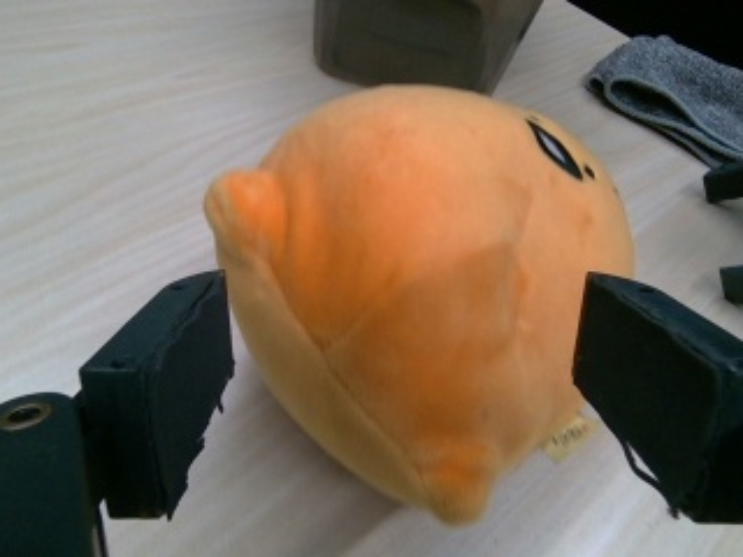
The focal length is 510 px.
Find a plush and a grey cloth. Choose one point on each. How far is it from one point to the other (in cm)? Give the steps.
Plush: at (419, 223), depth: about 12.1 cm
Grey cloth: at (730, 112), depth: about 37.2 cm
Gap in the image plane: about 28.4 cm
Depth gap = 37.2 - 12.1 = 25.1 cm
Distance = sqrt(gap in the image plane^2 + depth gap^2) = sqrt(28.4^2 + 25.1^2) = 37.9 cm
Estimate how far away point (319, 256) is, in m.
0.126
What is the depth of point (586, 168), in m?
0.162
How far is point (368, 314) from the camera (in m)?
0.119
